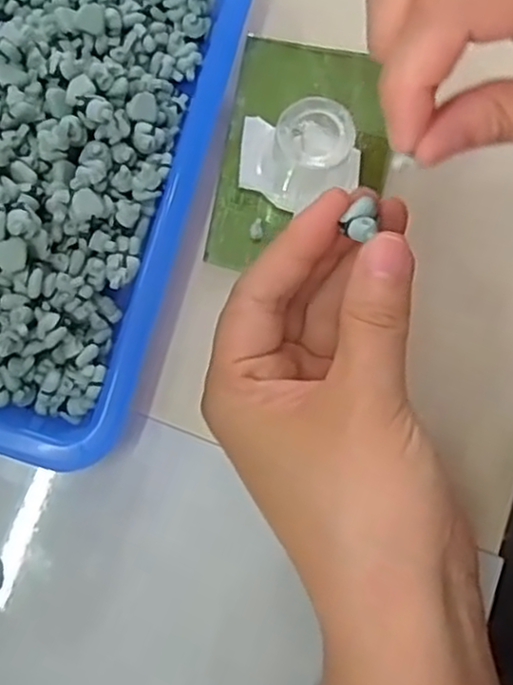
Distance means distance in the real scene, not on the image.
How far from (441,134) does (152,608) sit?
19.1 cm

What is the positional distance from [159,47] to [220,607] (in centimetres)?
21.7

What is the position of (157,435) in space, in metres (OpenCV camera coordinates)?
(-0.039, 0.035, 0.269)

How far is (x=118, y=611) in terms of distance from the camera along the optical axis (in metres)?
0.26

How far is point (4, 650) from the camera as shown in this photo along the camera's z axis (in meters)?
0.26

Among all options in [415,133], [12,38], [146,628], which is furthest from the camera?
[146,628]

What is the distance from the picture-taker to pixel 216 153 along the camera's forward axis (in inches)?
10.97

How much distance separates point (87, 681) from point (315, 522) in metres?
0.13

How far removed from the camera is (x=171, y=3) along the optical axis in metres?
0.27

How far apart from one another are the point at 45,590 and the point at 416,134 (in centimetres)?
20.2

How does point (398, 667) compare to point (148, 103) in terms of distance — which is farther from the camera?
point (148, 103)

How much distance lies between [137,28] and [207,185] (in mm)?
69

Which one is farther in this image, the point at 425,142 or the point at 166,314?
the point at 166,314

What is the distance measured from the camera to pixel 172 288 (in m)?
0.27

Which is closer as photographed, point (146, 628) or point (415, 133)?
point (415, 133)

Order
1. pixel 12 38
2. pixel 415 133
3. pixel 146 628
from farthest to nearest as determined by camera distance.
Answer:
pixel 146 628 > pixel 12 38 > pixel 415 133

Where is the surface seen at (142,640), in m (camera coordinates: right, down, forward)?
(-0.042, 0.106, 0.262)

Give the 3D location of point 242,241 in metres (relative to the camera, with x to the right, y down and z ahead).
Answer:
(-0.006, -0.041, 0.275)

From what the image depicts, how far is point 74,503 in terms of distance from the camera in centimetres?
26.2

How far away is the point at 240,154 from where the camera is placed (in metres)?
0.28

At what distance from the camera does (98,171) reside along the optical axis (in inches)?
9.53

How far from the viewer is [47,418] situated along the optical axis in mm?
254

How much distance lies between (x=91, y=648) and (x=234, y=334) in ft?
0.44
